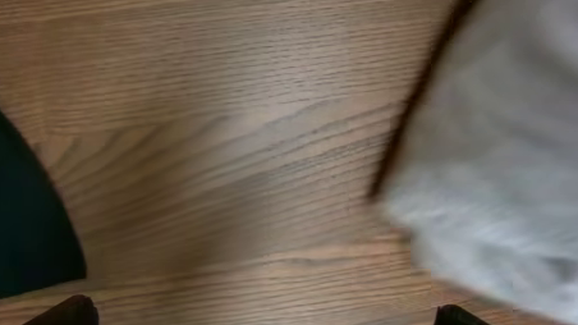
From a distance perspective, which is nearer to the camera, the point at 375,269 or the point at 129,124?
the point at 129,124

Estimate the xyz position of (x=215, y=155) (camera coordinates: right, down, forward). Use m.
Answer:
(-0.059, -0.005, 0.332)

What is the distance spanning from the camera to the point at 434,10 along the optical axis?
1.160 feet

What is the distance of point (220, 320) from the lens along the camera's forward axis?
0.34 meters

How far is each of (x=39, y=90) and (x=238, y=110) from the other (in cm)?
15.3

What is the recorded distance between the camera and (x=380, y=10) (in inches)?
13.63

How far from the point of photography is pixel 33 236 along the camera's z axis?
30.7cm

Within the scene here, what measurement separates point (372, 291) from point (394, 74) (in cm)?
18.4

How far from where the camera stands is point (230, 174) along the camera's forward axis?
33.4cm

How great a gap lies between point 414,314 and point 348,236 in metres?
0.09

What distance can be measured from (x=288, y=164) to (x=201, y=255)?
102 millimetres

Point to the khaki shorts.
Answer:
(562, 147)

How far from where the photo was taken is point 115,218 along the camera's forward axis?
0.32 m

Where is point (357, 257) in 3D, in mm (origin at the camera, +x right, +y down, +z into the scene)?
(58, 81, 355)

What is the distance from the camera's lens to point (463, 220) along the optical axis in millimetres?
356

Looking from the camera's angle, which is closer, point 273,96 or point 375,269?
point 273,96

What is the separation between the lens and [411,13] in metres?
0.35
